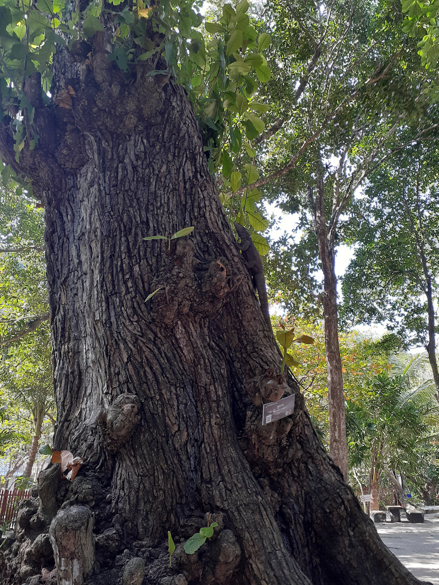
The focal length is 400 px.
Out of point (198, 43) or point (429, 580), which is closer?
point (198, 43)

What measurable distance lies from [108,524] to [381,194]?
8345mm

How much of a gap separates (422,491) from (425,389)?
583 centimetres

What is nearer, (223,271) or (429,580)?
(223,271)

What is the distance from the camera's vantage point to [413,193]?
8133 millimetres

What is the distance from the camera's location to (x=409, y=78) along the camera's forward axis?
5.34 meters

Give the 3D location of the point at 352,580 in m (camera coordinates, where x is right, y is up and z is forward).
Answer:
(0.49, -1.06, 1.46)

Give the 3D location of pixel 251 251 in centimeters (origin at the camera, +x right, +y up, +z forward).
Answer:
(17, 21, 208)

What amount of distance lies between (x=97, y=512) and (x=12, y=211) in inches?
305

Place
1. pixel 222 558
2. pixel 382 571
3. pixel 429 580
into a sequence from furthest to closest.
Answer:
pixel 429 580 → pixel 382 571 → pixel 222 558

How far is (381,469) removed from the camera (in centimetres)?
1125

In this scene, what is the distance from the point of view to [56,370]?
1.75 m

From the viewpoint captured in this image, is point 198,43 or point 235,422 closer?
point 235,422

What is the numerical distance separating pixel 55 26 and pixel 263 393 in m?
1.86

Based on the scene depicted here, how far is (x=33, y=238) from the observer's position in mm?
7496

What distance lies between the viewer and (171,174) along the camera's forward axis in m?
1.77

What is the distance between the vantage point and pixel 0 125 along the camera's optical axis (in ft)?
6.08

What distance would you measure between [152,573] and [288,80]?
241 inches

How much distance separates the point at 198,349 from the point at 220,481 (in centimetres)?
48

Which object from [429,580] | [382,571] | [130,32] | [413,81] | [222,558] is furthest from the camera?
[413,81]

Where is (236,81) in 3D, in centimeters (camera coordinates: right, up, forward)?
(8, 106, 199)

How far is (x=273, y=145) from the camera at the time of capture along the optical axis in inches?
262

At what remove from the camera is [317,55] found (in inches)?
231
